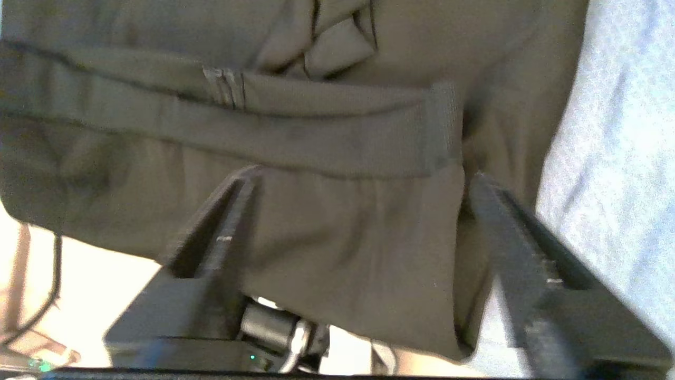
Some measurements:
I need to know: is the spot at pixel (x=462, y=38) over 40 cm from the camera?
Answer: No.
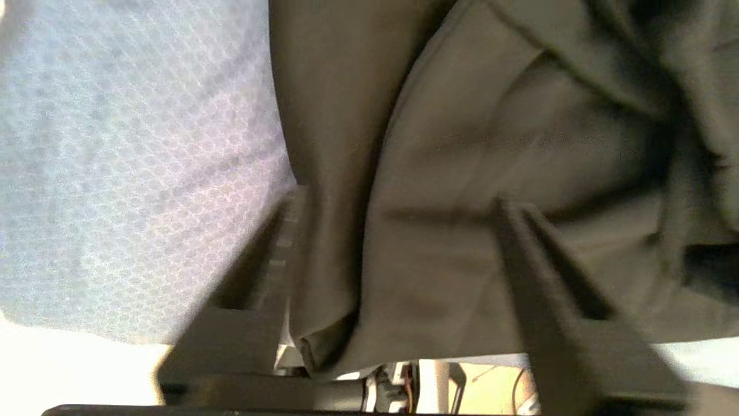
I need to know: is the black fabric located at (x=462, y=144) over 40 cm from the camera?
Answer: No.
